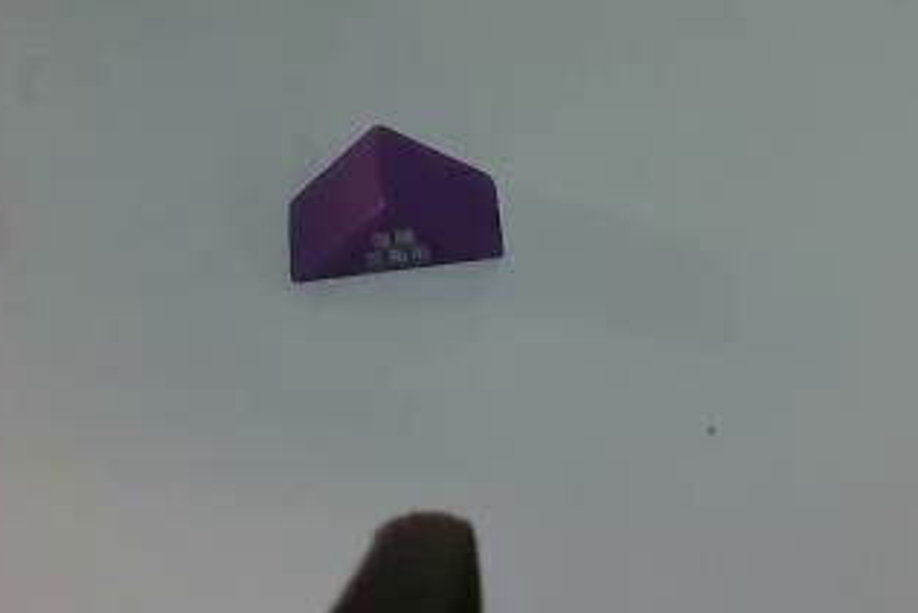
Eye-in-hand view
- Before I pick it up, is the purple block wider than 7 centimeters? Write 1 for yes and 0 for no.
- 0
- What's the end-to-end length of the purple block, in centimetres?
- 6 centimeters
- Estimate depth: the purple block. [centimetres]
- 46 centimeters
